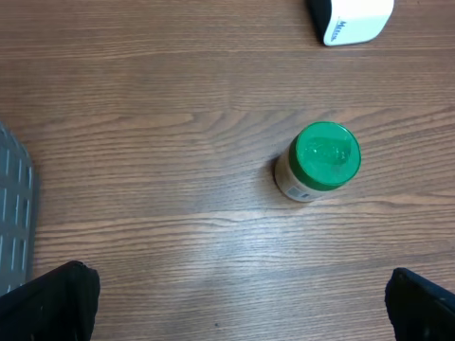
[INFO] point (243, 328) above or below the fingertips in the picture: below
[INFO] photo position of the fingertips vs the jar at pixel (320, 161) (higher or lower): lower
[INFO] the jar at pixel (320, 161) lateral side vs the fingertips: right
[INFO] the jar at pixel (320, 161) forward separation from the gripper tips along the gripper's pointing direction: 19.1 cm
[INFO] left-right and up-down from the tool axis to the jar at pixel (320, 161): right by 7.4 cm and down by 4.6 cm
